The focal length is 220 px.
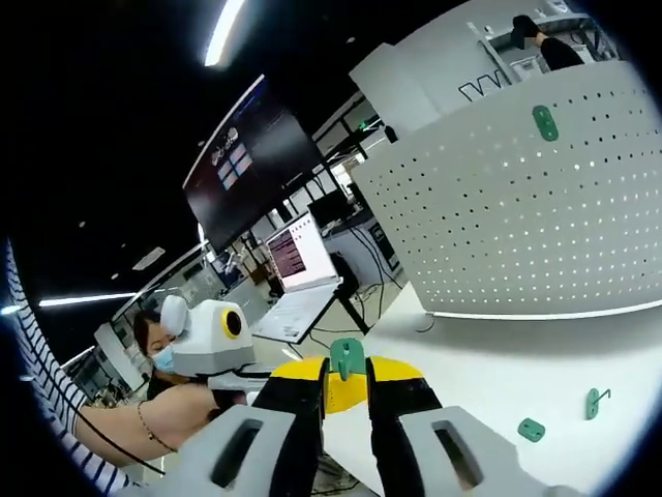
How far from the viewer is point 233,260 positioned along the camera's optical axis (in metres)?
4.337

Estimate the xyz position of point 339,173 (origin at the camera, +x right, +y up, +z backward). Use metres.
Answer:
(-0.096, 1.750, -4.519)

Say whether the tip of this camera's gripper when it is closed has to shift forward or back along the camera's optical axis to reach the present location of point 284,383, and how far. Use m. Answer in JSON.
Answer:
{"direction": "back", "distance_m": 0.056}

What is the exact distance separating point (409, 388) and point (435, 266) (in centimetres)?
35.9

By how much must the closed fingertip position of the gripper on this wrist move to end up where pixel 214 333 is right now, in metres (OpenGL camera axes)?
(-0.114, -0.008, -0.016)

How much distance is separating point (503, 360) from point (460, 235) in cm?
22.8

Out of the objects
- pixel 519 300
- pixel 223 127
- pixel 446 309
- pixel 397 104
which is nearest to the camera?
pixel 519 300

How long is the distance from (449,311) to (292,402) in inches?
17.84

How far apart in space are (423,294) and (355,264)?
2257mm

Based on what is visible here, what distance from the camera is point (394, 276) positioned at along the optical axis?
2.620m

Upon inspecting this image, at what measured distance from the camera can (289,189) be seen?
56.5 cm

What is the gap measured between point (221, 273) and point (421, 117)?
4.902m

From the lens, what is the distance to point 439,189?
0.993 feet

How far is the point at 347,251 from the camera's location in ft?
8.792

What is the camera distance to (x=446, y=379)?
1.006 ft

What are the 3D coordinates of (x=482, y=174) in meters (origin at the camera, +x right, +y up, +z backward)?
(0.187, 0.108, -0.239)

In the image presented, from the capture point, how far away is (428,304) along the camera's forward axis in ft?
1.541

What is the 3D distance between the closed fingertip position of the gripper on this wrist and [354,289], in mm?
2653

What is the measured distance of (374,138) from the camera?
347.2 centimetres

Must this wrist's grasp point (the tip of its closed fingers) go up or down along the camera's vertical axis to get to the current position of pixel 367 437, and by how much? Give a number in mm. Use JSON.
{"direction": "down", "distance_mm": 256}

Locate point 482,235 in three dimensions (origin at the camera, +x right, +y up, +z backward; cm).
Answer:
(21.4, 2.9, -29.0)

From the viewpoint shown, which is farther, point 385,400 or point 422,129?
point 422,129

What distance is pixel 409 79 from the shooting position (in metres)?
1.937

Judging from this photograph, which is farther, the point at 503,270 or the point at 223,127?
the point at 223,127

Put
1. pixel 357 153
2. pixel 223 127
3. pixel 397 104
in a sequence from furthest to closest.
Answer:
1. pixel 357 153
2. pixel 397 104
3. pixel 223 127

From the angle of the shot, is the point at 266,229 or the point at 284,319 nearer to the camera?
the point at 284,319

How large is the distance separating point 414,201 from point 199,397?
38.6cm
